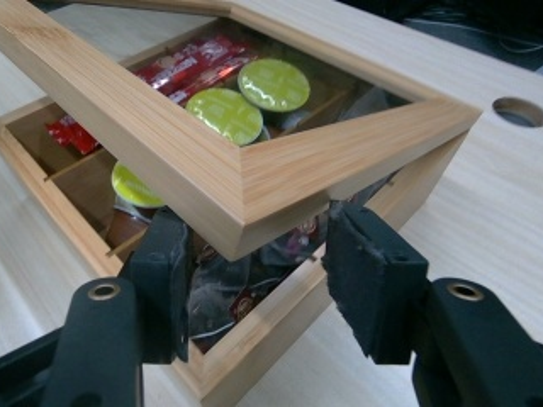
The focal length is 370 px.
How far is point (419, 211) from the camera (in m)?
0.287
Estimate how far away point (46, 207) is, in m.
0.201
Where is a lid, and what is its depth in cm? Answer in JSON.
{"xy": [275, 89], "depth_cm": 26.7}
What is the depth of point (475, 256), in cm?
26.1
